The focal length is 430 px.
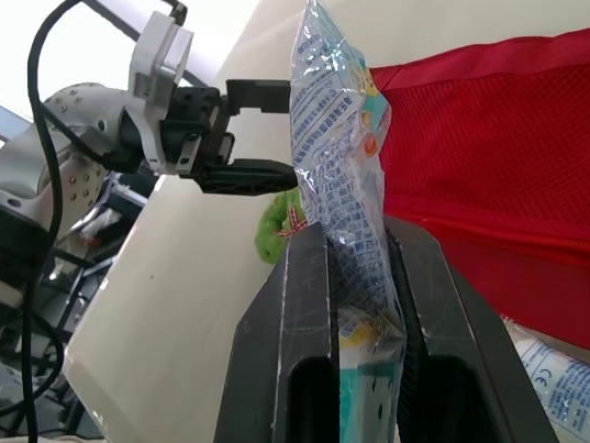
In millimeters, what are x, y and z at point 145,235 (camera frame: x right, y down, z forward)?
(-221, 20, 631)

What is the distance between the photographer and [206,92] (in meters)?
0.294

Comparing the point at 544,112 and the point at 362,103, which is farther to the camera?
the point at 544,112

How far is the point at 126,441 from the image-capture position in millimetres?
409

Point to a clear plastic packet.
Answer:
(337, 167)

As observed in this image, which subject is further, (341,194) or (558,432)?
(558,432)

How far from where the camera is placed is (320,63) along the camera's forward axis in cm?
9.1

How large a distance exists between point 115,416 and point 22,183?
0.903ft

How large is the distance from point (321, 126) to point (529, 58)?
0.228m

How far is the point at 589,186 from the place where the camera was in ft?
0.645

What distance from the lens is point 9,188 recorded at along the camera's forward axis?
285mm

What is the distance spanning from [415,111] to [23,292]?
0.298 meters

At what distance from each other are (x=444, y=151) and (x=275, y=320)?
23.2cm

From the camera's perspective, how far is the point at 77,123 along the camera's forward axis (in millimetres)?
294

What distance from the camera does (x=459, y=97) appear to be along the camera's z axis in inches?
10.82

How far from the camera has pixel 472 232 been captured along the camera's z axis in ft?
0.746

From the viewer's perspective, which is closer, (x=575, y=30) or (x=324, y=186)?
(x=324, y=186)

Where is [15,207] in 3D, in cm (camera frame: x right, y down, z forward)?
(-18.6, -1.0, 28.4)
